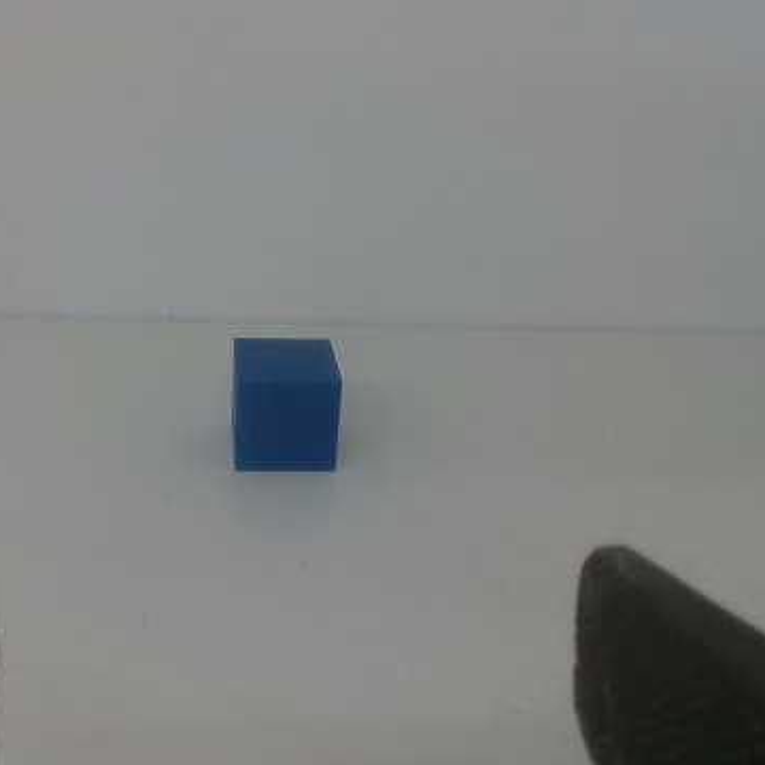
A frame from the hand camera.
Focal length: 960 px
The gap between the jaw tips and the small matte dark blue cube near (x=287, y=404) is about 0.351 m.
